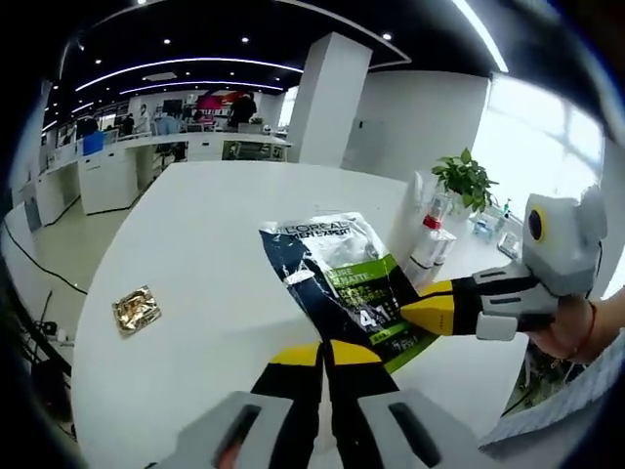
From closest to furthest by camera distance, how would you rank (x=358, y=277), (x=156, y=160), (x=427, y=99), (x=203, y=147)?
(x=358, y=277) < (x=203, y=147) < (x=427, y=99) < (x=156, y=160)

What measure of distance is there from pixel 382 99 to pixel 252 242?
3564 millimetres

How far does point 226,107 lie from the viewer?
11.052ft

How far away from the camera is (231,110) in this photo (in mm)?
2898

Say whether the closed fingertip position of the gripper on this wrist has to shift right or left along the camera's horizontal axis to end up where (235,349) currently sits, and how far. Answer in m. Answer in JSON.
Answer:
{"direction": "left", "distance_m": 0.081}

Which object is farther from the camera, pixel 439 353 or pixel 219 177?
pixel 219 177

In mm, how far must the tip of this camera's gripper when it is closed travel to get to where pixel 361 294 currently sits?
42

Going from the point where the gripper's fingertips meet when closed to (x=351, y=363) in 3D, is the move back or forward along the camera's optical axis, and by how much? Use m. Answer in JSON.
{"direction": "back", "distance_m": 0.047}

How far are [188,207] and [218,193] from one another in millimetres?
109

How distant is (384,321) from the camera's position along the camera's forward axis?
14.3 cm

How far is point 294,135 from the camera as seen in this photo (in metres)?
2.603

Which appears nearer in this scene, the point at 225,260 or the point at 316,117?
the point at 225,260

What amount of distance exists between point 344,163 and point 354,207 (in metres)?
3.317

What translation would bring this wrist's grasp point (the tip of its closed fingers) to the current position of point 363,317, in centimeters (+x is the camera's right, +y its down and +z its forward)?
(3.3, 0.0, 1.6)

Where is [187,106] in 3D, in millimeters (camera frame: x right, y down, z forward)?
(-2889, -3027, 2968)

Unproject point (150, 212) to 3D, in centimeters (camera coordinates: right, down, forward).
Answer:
(-36.8, -7.5, 32.7)

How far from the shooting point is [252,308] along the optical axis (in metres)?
0.221

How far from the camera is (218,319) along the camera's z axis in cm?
19.3

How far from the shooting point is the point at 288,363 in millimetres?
80

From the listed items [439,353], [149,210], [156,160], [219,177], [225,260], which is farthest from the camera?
[156,160]

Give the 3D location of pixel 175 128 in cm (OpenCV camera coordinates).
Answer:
(-231.8, -187.8, 223.9)

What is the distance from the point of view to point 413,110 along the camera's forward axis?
225.5cm

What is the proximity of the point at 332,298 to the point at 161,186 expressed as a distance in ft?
2.010

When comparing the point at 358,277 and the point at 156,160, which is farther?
the point at 156,160

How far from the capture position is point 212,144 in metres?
1.739

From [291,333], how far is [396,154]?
3.035 m

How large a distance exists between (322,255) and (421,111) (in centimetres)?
306.8
